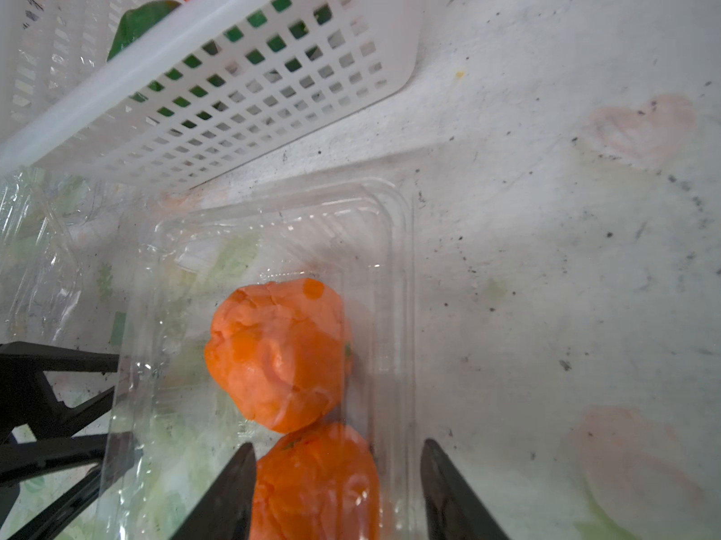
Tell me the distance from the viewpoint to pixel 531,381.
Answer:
13.5 centimetres
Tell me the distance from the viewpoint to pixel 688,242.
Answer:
13.0 centimetres
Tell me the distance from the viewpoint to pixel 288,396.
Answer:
12.4 centimetres
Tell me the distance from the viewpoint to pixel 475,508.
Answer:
6.8 centimetres
